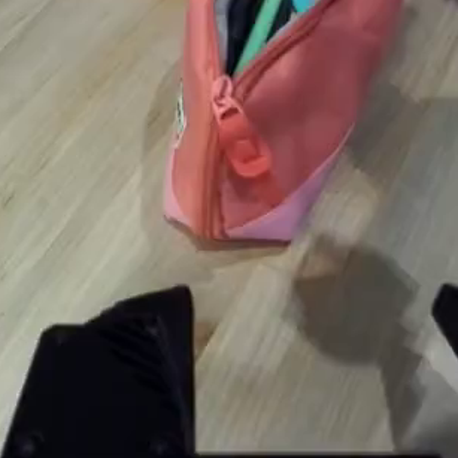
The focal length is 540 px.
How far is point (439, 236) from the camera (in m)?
0.303
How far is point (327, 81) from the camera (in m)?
0.266
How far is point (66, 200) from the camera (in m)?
0.321
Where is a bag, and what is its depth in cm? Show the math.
Position in the image: (266, 120)
Edges: (265, 239), (292, 21)
Size in the image = √((292 − 265)² + (239 − 21)²) = 220 px
Actual size ≈ 10.7 cm
Depth = focal length × actual size / size in the image = 540 × 10.7 / 220 = 26.3 cm
